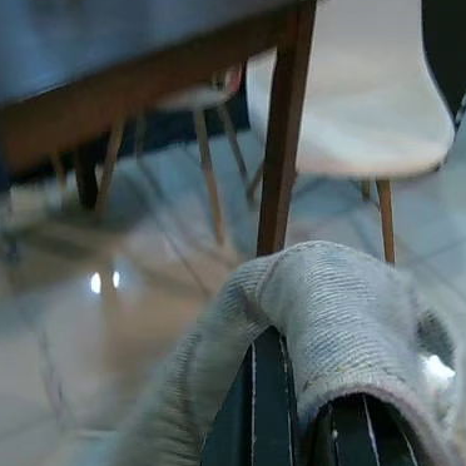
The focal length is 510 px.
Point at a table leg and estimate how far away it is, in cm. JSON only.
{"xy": [288, 87], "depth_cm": 81.8}
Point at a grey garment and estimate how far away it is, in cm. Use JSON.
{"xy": [361, 331], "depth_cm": 8.9}
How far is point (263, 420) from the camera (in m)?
0.073
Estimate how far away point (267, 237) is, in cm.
101.6
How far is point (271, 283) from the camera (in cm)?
11.7
